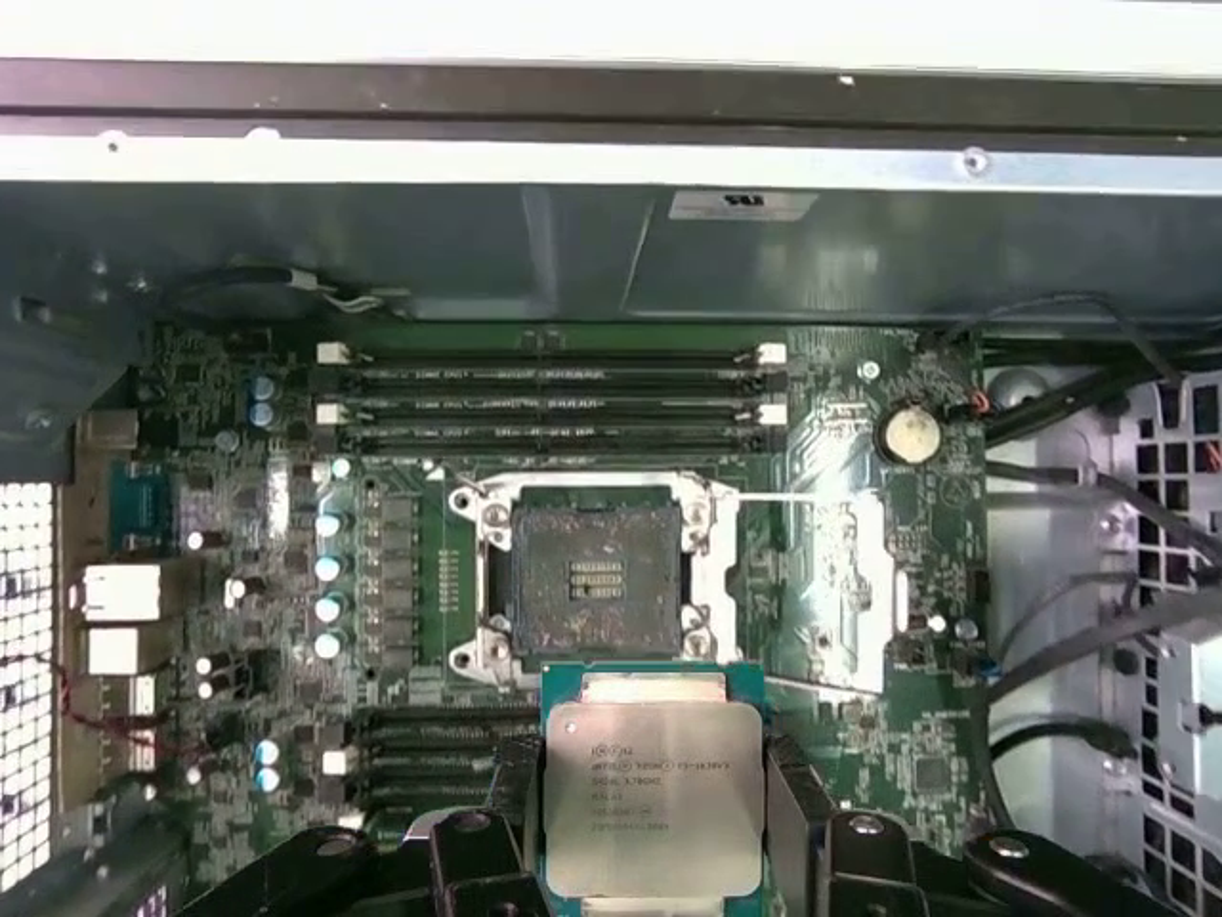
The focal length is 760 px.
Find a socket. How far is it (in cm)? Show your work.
Pixel: (594, 583)
Edge pixels: (478, 579), (724, 579)
Apparent size = 724 − 478 = 246 px
Actual size ≈ 8.5 cm
Distance from the camera = focal length × actual size ÷ apparent size = 760 × 8.5 ÷ 246 = 26.3 cm
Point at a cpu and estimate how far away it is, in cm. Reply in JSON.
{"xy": [653, 799], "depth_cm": 14.7}
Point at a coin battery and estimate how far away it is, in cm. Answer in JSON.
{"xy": [911, 432], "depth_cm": 27.0}
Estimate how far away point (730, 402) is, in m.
0.27
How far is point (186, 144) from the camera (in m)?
0.12
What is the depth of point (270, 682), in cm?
26.2
